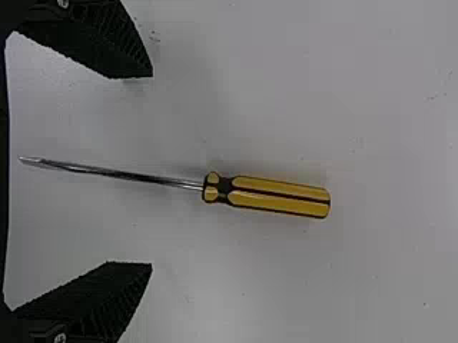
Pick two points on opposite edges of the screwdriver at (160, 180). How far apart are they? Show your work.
True size ~ 18.5 cm
Edge pixels: (20, 161), (329, 204)
Size in the image = sqrt((329 - 20)**2 + (204 - 161)**2) = 312 px
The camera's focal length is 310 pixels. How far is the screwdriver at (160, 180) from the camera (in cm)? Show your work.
Distance from the camera = focal length * true size / size in the image = 310 * 18.5 / 312 = 18.4 cm
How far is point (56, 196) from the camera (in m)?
0.188
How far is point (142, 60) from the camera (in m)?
0.161
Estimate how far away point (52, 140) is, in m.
0.181
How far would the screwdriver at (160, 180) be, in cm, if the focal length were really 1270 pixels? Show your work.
Distance from the camera = focal length * true size / size in the image = 1270 * 18.5 / 312 = 75.3 cm
